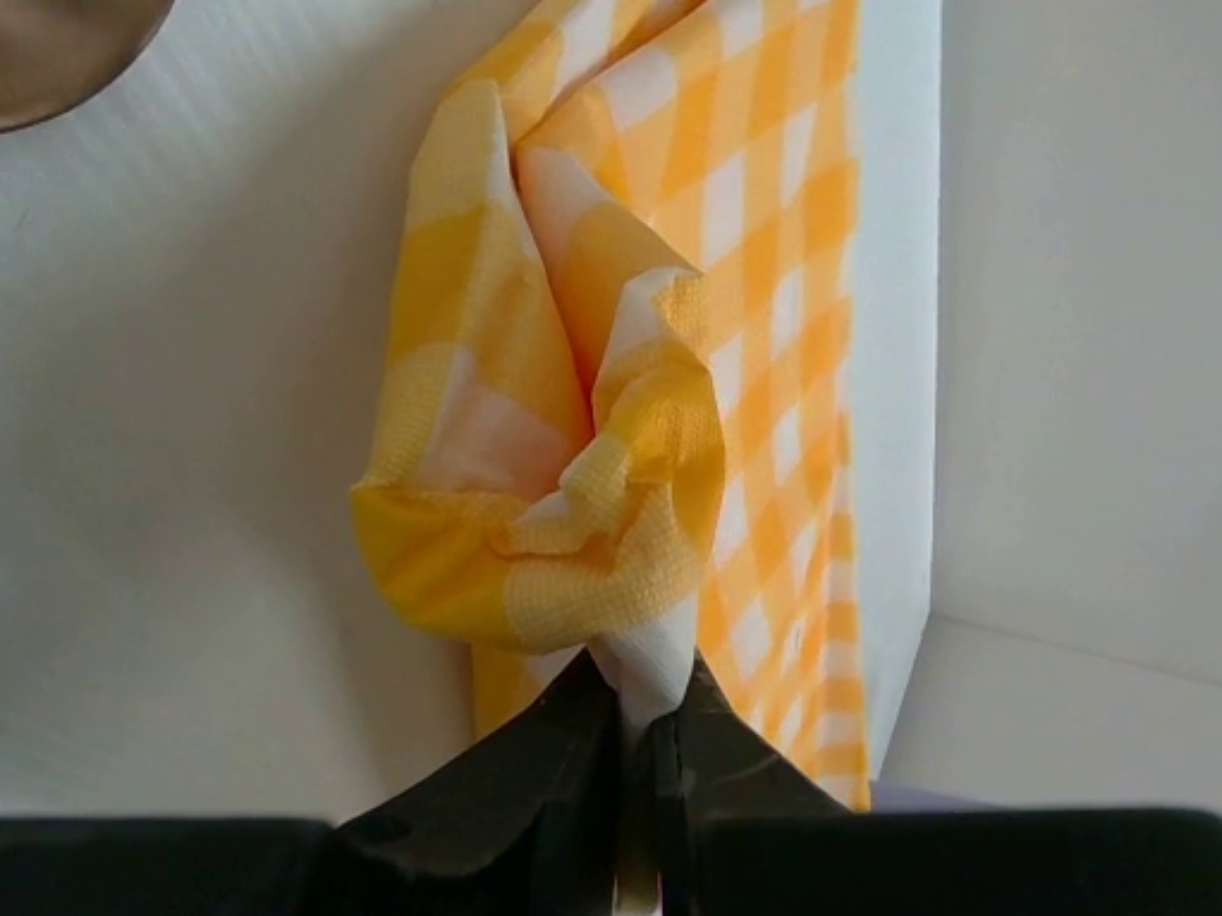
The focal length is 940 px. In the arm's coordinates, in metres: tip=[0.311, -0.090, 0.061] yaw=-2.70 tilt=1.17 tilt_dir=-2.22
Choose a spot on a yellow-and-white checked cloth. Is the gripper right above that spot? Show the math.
Yellow-and-white checked cloth: at (639, 400)
Going straight down, the gripper lands at: (368, 585)
Gap right in the image: about -0.014 m (as if seen from straight overhead; perspective puts the point's pixel right of the landing spot)
Gap up in the image: about 0.047 m
Image right, in the arm's axes = (cos(yaw), sin(yaw)) = (cos(-2.70), sin(-2.70)) = (-0.904, -0.427)
Image up, in the arm's axes = (-sin(yaw), cos(yaw)) = (0.427, -0.904)
Move = gap right * image right + gap up * image up = -0.014 * (-0.904, -0.427) + 0.047 * (0.427, -0.904) = (0.033, -0.037) m
New position = tip + move = (0.311, -0.090) + (0.033, -0.037) = (0.344, -0.127) m
Distance to move = sqrt(0.033^2 + (-0.037)^2) = 0.050 m
Lined up (within 0.02 m)? 0.050 >= 0.02, so no
